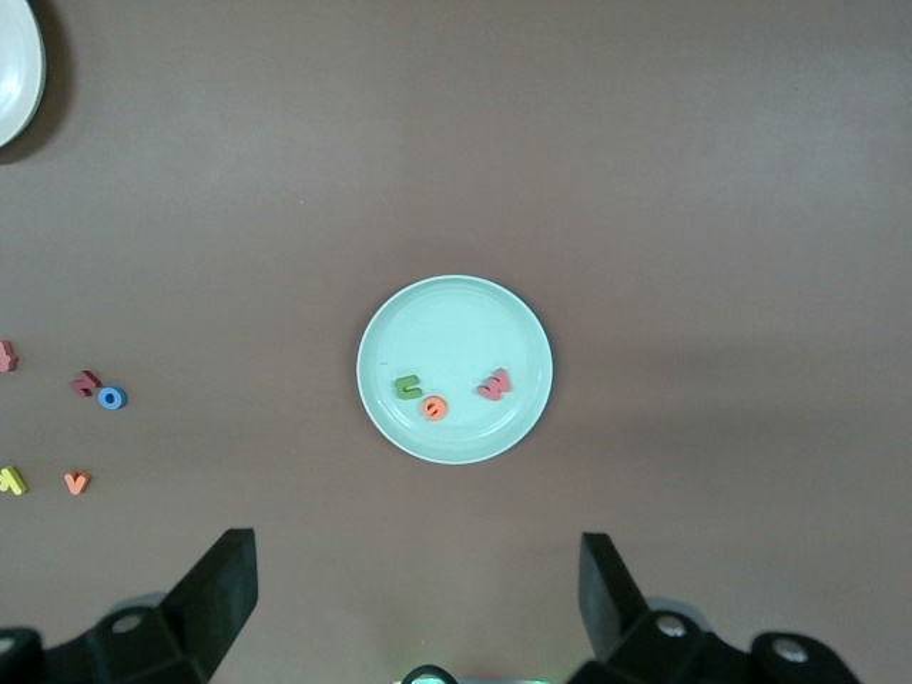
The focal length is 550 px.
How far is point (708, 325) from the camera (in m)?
0.572
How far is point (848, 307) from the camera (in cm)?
56.5
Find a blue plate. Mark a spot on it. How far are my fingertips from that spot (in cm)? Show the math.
Where the fingertips would meet: at (423, 545), depth ≈ 16.4 cm
Blue plate: at (451, 328), depth ≈ 57.0 cm
Ahead = object depth - fingertip depth = 57.0 - 16.4 = 40.6 cm
Right of the fingertips ≈ 0.2 cm
Down from the fingertips ≈ -7.6 cm
Distance = √(ahead² + right² + down²) = √(40.6² + 0.2² + (-7.6)²) = 41.3 cm
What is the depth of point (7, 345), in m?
0.586
